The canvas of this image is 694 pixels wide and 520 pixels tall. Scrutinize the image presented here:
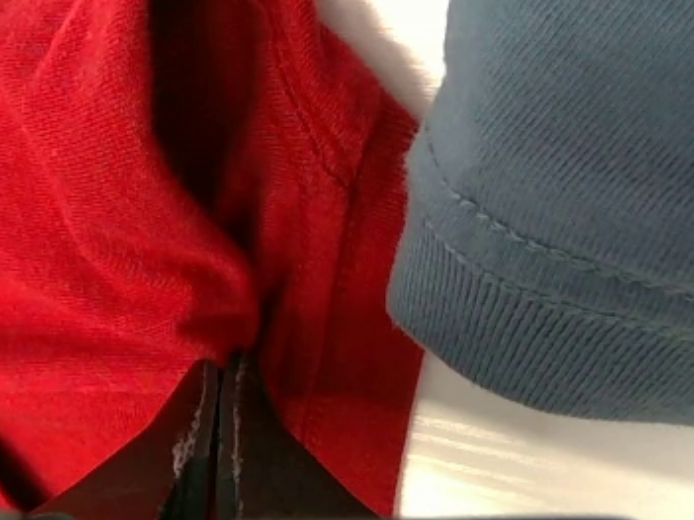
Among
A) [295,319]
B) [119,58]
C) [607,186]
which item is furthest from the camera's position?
[295,319]

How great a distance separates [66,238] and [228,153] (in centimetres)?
3.9

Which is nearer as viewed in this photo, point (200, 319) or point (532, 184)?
point (532, 184)

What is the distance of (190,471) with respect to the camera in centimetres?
8.8

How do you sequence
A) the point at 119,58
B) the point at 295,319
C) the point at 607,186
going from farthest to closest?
the point at 295,319 → the point at 119,58 → the point at 607,186

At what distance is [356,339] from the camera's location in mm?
139

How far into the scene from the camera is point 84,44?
126 mm

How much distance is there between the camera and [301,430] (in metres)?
0.15

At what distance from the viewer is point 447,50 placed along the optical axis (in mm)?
92

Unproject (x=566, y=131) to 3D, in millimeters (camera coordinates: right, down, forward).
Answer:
(22, -13, 82)

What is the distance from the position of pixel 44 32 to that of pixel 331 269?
66mm

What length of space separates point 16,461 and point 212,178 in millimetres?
114

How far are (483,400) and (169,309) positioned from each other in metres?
0.06

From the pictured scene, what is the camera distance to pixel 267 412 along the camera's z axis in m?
0.11

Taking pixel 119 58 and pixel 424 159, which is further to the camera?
pixel 119 58

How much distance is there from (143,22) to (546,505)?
0.11 m

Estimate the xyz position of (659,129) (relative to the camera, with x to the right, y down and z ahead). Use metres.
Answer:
(0.030, -0.013, 0.079)

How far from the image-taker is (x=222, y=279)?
13.7cm

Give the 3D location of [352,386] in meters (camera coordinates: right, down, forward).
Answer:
(0.001, 0.023, 0.143)

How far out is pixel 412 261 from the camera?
9.9 centimetres

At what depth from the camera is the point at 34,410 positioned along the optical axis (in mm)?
182

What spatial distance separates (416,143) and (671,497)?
75 mm
